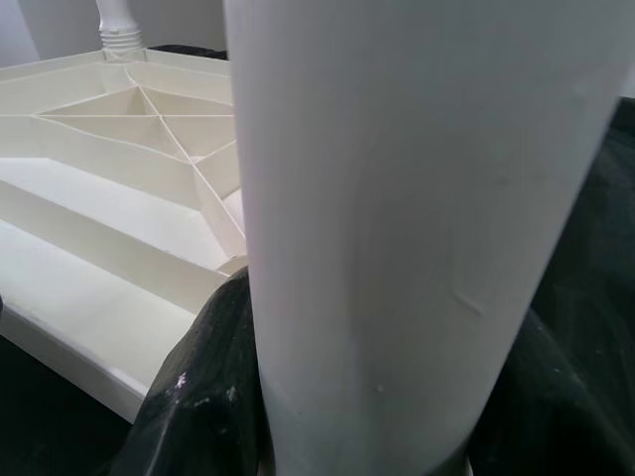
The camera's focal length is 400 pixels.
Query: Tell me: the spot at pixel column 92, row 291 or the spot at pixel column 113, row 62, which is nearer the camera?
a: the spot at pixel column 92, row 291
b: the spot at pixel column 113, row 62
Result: a
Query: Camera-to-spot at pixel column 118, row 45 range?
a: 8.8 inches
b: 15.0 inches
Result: b
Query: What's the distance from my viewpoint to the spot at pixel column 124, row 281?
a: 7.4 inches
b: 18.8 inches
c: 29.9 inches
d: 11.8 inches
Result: a
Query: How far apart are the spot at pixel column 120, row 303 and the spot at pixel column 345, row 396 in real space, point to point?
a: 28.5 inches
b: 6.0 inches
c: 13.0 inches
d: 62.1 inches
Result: b
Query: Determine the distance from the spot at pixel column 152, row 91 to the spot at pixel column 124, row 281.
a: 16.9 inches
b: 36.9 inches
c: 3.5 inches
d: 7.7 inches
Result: d
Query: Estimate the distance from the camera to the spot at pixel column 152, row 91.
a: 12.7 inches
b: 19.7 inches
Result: a
